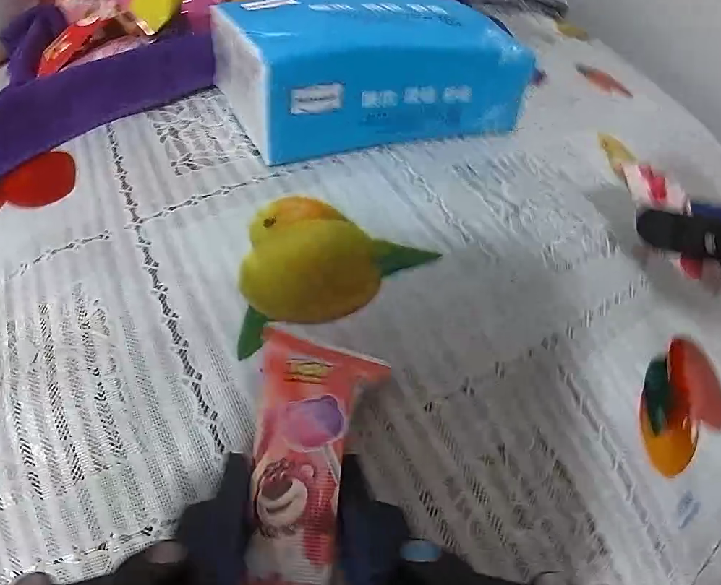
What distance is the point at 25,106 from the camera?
0.559 ft

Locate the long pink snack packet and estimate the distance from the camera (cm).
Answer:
[293, 503], 9.2 cm

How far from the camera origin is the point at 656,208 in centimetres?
15.9

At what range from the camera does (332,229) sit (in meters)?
0.177

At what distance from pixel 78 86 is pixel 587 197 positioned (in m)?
0.282

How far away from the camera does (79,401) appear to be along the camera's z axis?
0.118 metres

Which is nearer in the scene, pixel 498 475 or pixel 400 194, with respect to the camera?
pixel 498 475

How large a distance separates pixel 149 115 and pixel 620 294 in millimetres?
257

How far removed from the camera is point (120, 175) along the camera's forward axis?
184mm

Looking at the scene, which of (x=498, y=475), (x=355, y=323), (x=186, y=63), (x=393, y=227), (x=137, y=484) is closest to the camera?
(x=137, y=484)

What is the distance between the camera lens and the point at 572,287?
180mm

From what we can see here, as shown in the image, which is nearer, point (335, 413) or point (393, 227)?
point (335, 413)

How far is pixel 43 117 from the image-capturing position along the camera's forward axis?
18.0 centimetres

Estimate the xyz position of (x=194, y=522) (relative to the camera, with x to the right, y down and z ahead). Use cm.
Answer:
(-3.3, 4.7, 7.8)

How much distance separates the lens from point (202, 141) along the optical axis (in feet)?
0.670

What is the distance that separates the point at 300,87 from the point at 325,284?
84mm

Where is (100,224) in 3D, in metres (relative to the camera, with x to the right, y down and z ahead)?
(-0.108, -0.032, 0.165)

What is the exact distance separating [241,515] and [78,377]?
82 mm
